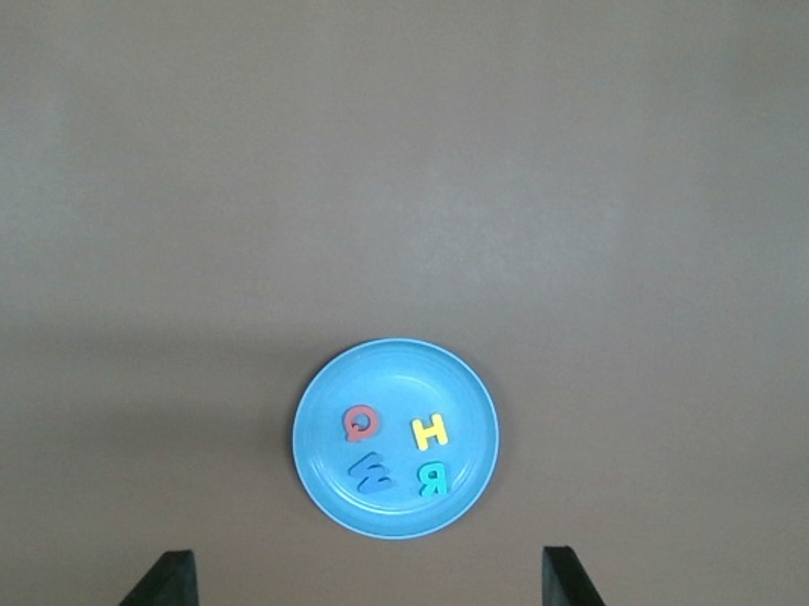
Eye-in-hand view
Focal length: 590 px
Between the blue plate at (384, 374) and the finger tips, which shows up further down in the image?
the finger tips
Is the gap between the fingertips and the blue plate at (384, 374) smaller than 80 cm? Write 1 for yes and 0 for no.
1
